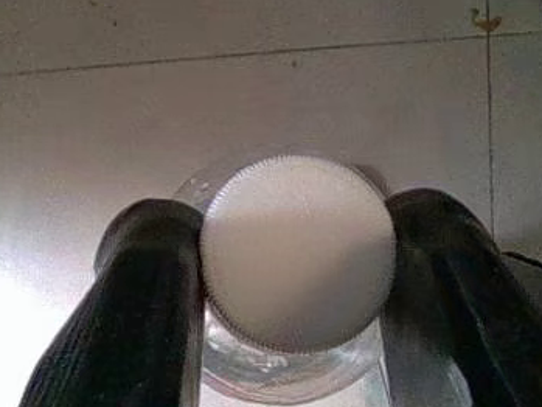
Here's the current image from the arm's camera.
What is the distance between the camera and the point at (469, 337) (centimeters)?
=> The camera is 6.6 cm from the point at (469, 337).
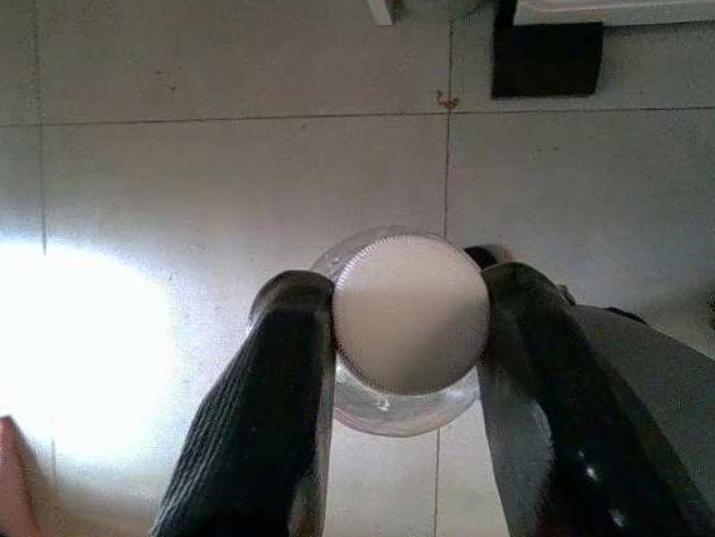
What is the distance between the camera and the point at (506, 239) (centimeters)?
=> The camera is 60.4 cm from the point at (506, 239).
